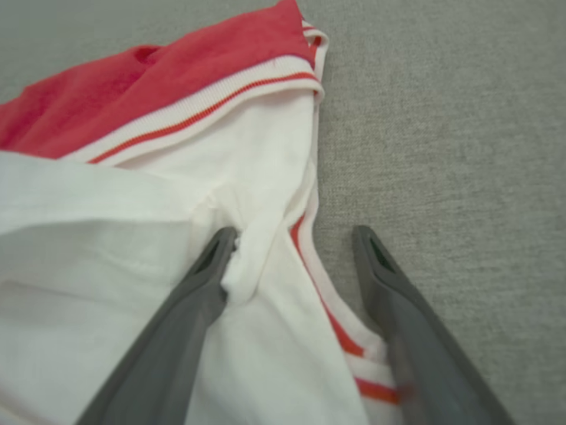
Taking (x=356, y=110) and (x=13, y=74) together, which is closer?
(x=356, y=110)

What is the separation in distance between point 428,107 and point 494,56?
0.146 feet

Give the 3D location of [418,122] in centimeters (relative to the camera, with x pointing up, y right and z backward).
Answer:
(3.5, 5.2, -11.2)

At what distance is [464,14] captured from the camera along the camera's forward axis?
0.145 metres

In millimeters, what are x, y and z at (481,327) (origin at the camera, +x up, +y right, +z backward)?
(-30, 52, -76)

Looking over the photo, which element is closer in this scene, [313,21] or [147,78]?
[147,78]

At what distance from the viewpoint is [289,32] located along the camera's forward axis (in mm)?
123

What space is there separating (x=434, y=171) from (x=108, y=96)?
13.3 cm

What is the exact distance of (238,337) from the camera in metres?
0.084

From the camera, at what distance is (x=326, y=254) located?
0.093 m

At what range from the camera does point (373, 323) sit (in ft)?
0.272

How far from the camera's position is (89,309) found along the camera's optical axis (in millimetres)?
95

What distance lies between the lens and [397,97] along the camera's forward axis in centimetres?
12.0

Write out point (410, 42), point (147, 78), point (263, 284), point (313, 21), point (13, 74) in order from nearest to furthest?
point (263, 284)
point (147, 78)
point (410, 42)
point (313, 21)
point (13, 74)

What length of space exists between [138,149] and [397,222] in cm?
9.5

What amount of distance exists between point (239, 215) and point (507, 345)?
0.084 metres

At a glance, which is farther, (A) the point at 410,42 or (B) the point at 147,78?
(A) the point at 410,42

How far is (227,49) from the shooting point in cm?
12.0

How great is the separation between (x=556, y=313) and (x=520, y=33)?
128 mm

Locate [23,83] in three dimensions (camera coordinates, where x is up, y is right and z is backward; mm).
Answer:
(85, -171, -186)

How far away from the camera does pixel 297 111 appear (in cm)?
11.0

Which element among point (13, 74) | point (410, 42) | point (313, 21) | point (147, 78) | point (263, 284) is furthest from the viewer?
point (13, 74)

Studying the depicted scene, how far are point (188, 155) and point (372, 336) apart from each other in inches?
3.39
